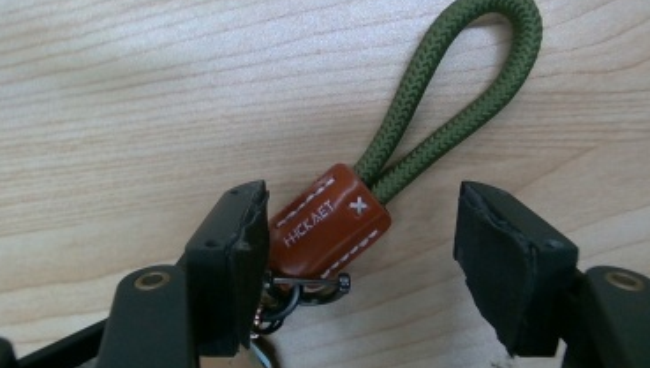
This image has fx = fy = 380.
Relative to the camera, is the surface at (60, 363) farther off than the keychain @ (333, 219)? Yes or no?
no

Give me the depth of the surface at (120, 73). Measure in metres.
0.116 m

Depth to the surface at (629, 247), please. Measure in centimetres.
11.7 cm

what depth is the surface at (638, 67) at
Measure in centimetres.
10.8 cm

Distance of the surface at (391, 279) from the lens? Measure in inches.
4.9 in

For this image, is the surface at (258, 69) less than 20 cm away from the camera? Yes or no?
yes

